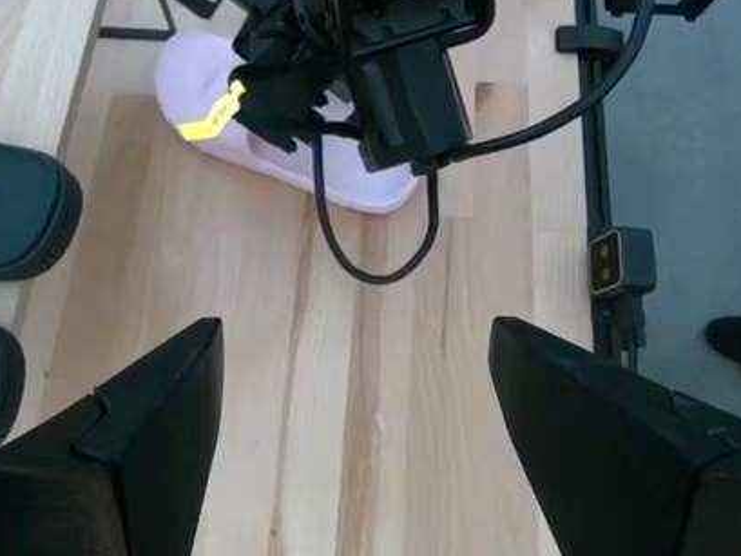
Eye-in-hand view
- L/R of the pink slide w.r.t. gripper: Left.
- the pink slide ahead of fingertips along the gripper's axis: 16 inches.
